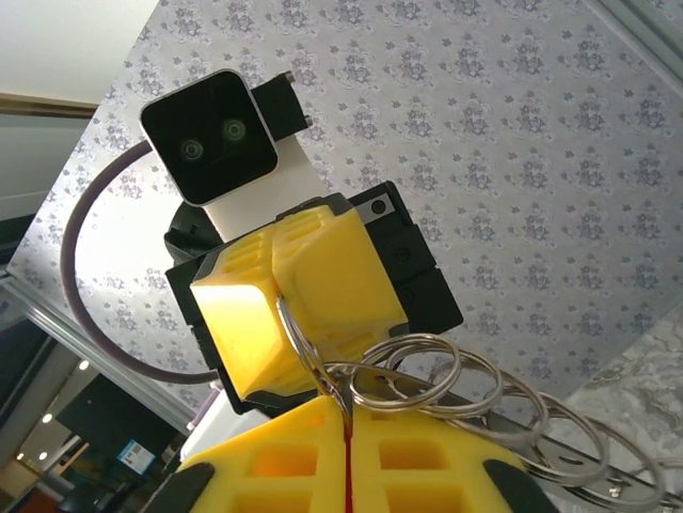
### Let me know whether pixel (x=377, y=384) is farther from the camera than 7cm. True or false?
true

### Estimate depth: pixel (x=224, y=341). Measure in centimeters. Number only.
10.6

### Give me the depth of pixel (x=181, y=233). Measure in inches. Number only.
9.4

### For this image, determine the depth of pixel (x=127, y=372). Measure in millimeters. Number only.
847

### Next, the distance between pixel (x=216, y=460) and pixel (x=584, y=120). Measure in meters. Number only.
0.739

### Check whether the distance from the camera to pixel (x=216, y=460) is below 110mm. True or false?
true

